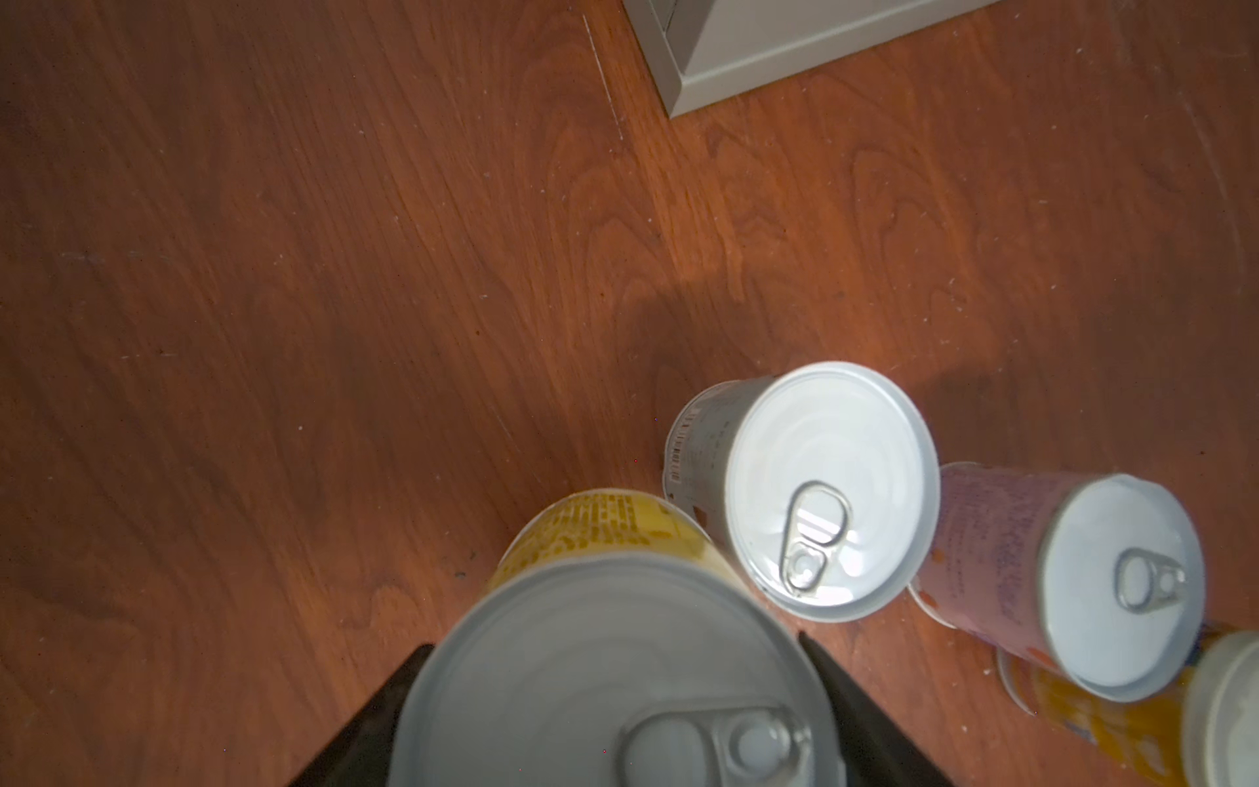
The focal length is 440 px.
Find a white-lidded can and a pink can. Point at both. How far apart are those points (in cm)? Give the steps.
White-lidded can: pixel (802, 468), depth: about 13.7 cm
Pink can: pixel (1064, 569), depth: about 15.4 cm
Offset in the image plane: about 10.5 cm
Depth offset = 15.4 - 13.7 = 1.7 cm
Distance = sqrt(offset in the image plane^2 + depth offset^2) = sqrt(10.5^2 + 1.7^2) = 10.6 cm
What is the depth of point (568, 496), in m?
0.17
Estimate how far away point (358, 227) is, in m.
0.17
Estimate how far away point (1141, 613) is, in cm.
16.1
